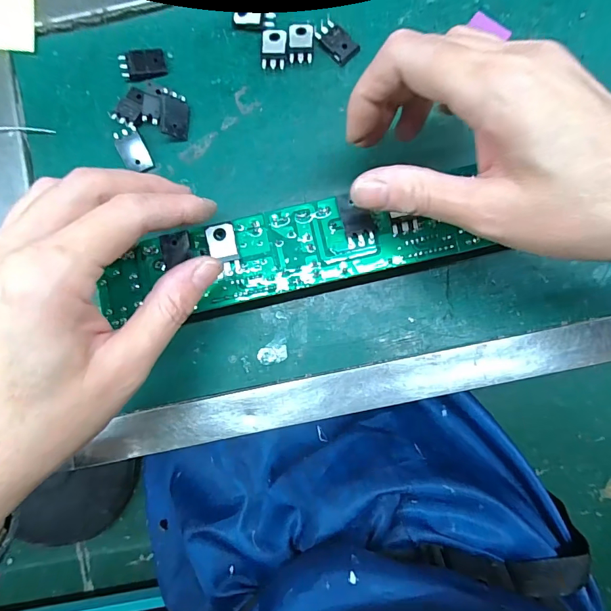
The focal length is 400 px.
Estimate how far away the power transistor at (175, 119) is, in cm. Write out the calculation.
Edges: (175, 93), (174, 141)
Physical size ≈ 2.9 cm
Size in the image = √((175 − 174)² + (141 − 93)²) = 48 px
Distance from the camera = focal length × physical size / size in the image = 400 × 2.9 / 48 = 24.2 cm
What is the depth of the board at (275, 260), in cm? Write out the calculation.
Edges: (100, 309), (461, 229)
Physical size ≈ 19.4 cm
Size in the image = √((461 − 100)² + (309 − 229)²) = 370 px
Distance from the camera = focal length × physical size / size in the image = 400 × 19.4 / 370 = 21.0 cm
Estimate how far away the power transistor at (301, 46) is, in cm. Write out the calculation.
Edges: (300, 24), (300, 64)
Physical size ≈ 2.4 cm
Size in the image = 64 − 24 = 40 px
Distance from the camera = focal length × physical size / size in the image = 400 × 2.4 / 40 = 24.0 cm
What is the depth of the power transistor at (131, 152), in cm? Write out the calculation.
Edges: (122, 128), (145, 172)
Physical size ≈ 3.0 cm
Size in the image = √((145 − 122)² + (172 − 128)²) = 50 px
Distance from the camera = focal length × physical size / size in the image = 400 × 3.0 / 50 = 24.0 cm
